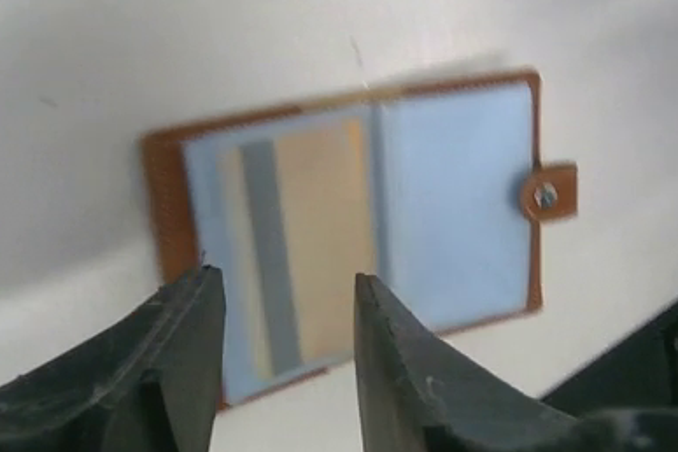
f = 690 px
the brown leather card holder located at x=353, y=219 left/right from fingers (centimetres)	2 right
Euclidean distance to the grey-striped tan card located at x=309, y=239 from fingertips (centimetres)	9
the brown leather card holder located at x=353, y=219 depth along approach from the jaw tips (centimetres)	7
